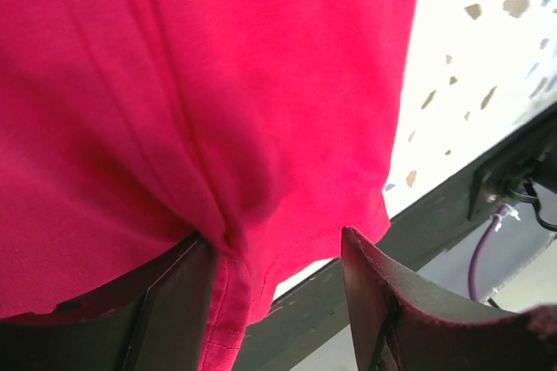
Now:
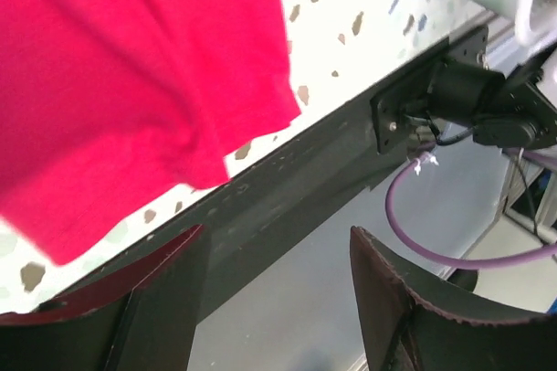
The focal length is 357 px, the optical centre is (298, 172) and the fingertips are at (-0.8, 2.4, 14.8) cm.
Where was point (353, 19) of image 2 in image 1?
[485, 94]
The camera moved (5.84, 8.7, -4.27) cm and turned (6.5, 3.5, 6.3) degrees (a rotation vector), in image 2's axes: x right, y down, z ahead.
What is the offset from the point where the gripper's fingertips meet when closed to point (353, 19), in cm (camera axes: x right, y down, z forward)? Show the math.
In image 1: (485, 94)
Lens distortion: small
With the camera's turn undone = (485, 94) rotated by (-6.5, -3.5, -6.3) degrees = (448, 119)
Disparity in y = 119 − 19 = 100 px
Pixels from centre = 119 − 172 = -53 px
Depth = (focal length × move down − pixels from centre × move ahead) / disparity = (357 × 8.7 − (-53) × (-4.27)) / 100 = (3105.9 − 226.31) / 100 = 2879.59 / 100 = 28.8 cm
Right of the camera = (x − centre x) × depth / focal length = (353 − 298) × 28.8 / 357 = 4.4 cm
Down from the camera = (y − centre y) × depth / focal length = (19 − 172) × 28.8 / 357 = -12.3 cm
Offset = (right, down, depth) − fingertips = (4.4, -12.3, 28.8) − (-0.8, 2.4, 14.8) = (5.2, -14.7, 14.0) cm
Is that point where the fingertips would close? no
